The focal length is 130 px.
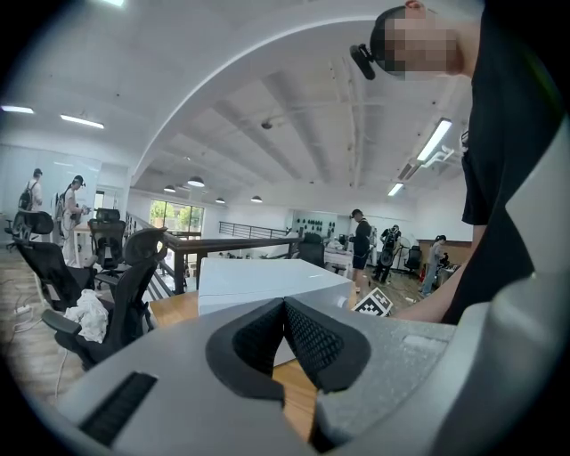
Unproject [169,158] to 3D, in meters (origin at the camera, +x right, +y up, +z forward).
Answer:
(-4.326, 2.658, 3.780)

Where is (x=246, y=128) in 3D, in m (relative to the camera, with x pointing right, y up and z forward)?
(-0.971, 2.526, 2.831)

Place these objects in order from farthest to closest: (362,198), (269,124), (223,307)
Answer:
(362,198)
(269,124)
(223,307)

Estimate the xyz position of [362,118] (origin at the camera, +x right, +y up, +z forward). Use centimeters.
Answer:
(142.3, 206.0, 187.6)

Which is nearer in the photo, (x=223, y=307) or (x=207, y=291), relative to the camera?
(x=223, y=307)

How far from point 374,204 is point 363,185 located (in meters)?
0.87

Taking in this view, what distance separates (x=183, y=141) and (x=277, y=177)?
369.7 cm

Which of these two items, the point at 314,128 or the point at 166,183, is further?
the point at 166,183

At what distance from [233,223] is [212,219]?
1.08m

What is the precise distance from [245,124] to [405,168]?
3.93m

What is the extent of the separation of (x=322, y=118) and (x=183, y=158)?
15.646 ft

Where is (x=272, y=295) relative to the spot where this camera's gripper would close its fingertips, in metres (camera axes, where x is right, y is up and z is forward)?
(-0.035, -0.090, 0.167)

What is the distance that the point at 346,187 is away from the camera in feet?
16.45

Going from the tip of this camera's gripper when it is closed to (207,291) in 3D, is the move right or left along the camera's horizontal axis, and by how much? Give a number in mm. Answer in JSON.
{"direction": "left", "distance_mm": 164}

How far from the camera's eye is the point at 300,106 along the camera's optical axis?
2.12m

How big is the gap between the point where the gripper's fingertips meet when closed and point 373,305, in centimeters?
27.8

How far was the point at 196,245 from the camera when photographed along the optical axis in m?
0.72

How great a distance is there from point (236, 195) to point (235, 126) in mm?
3494

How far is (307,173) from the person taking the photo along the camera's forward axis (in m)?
4.95

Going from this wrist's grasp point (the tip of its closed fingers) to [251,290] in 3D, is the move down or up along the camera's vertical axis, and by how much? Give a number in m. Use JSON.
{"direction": "down", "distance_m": 0.083}

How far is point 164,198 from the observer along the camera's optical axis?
4704 millimetres

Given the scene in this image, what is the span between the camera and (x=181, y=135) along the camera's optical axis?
110.08 inches

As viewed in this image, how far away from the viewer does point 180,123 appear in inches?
40.31

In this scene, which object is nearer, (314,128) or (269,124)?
(269,124)

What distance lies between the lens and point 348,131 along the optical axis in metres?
2.50

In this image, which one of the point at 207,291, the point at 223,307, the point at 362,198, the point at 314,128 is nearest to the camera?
the point at 223,307

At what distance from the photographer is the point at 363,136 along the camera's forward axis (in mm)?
2475
